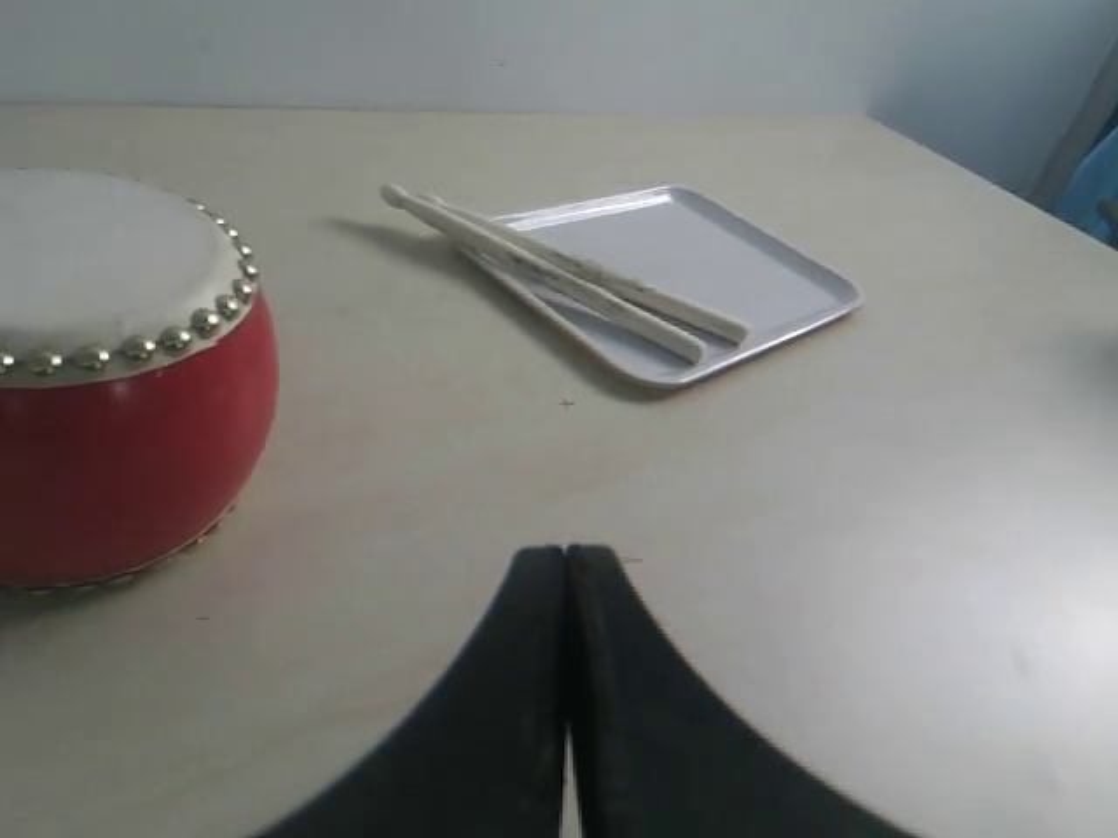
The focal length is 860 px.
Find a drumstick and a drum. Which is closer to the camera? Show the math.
Drumstick: at (451, 226), depth ≈ 53.7 cm
Drum: at (137, 341), depth ≈ 25.3 cm
Comparison: 25.3 < 53.7
Closer to the camera: drum
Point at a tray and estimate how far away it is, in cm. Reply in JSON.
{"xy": [666, 236], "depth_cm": 64.8}
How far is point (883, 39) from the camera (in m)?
1.01
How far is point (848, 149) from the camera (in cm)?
94.4
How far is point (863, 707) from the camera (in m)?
0.34
